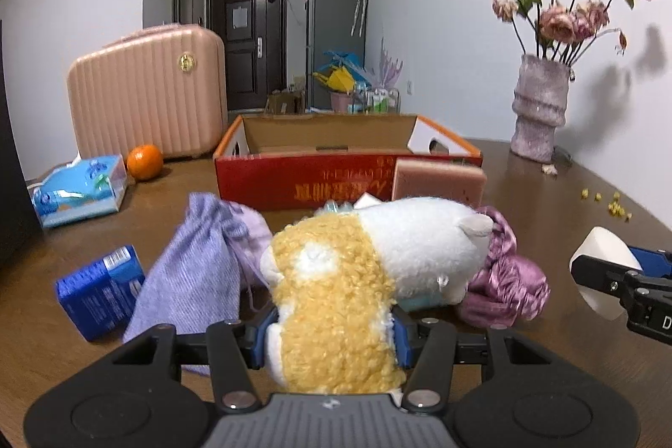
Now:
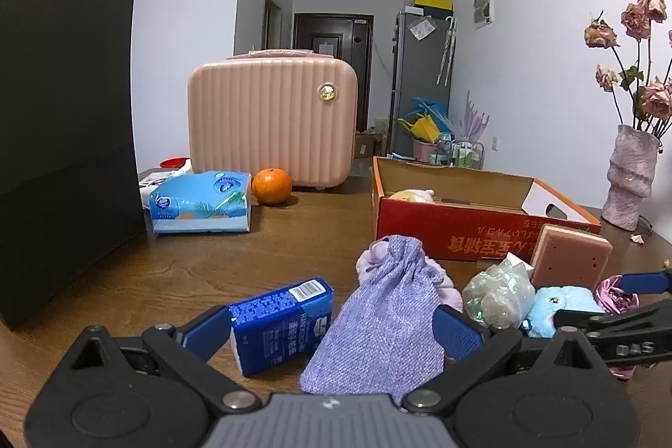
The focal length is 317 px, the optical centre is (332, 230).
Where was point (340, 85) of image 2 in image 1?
[198, 53]
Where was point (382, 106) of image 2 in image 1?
[300, 63]
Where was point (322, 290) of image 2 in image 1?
[127, 256]
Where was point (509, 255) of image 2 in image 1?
[364, 196]
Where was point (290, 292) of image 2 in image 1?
[104, 261]
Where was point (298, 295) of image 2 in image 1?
[108, 264]
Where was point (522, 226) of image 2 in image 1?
[376, 165]
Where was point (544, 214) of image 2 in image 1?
[427, 150]
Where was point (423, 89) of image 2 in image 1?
[338, 42]
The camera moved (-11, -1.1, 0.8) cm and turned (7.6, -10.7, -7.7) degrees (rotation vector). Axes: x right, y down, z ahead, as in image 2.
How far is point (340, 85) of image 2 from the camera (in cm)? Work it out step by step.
In image 1: (198, 53)
Lens distortion: too large to triangulate
Depth ≈ 47.9 cm
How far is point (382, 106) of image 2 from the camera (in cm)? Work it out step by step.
In image 1: (300, 63)
Lens distortion: too large to triangulate
Depth ≈ 453.4 cm
